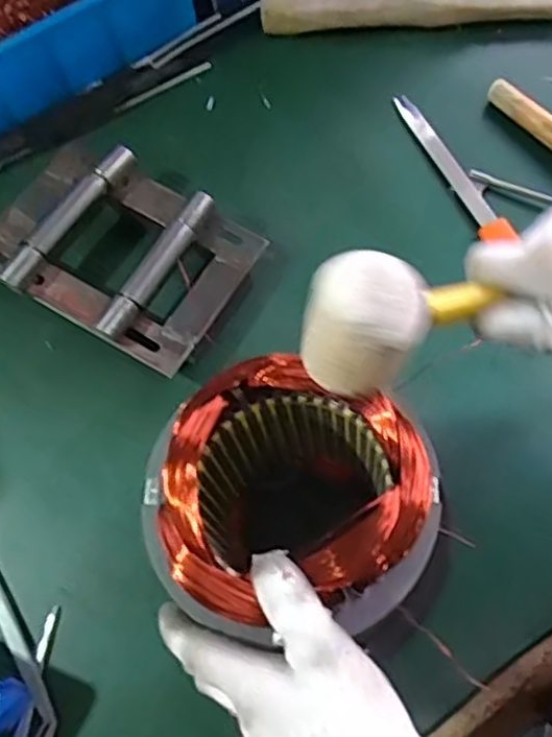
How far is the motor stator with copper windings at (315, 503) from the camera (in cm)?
42.5
